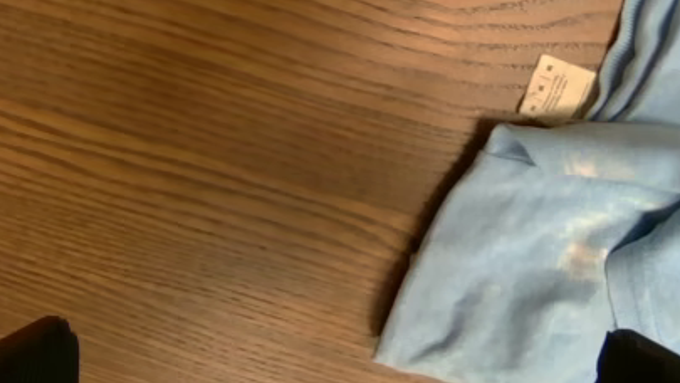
[request] From this vantage point, how far off is the surface at column 501, row 382 in inches?
[reply] 10.2
[request] At what distance from the camera does the surface at column 261, row 338 appear in inches?
[reply] 10.2
[request] What is the distance between the camera and the surface at column 559, row 44 in inches?
[reply] 8.6
[request] What's the distance to the surface at column 83, row 15 from the camera position in inches?
[reply] 8.7
